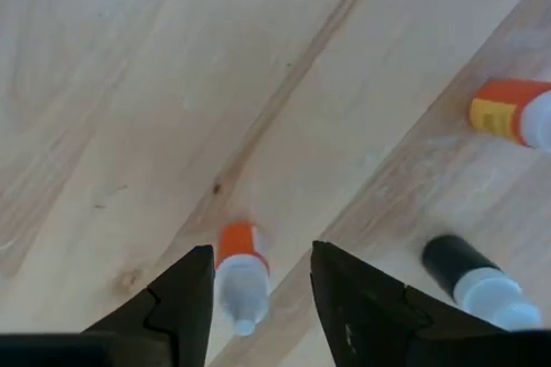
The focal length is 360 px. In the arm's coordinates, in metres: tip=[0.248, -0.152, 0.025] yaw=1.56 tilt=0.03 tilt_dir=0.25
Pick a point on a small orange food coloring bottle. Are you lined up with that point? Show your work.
Small orange food coloring bottle: pixel (241, 277)
Where the gripper would land: (251, 204)
Gap right in the picture: about -0.005 m
Gap up in the picture: about -0.010 m
Picture right, in the arm's axes = (cos(yaw), sin(yaw)) = (cos(1.56), sin(1.56)) = (0.011, 1.000)
Picture up, in the arm's axes = (-sin(yaw), cos(yaw)) = (-1.000, 0.011)
Move = gap right * picture right + gap up * picture up = -0.005 * (0.011, 1.000) + (-0.010) * (-1.000, 0.011) = (0.010, -0.005) m
New position = tip + move = (0.248, -0.152) + (0.010, -0.005) = (0.258, -0.157) m
Distance to move = sqrt(0.010^2 + (-0.005)^2) = 0.011 m
Lined up (within 0.02 m)? 0.011 < 0.02, so yes
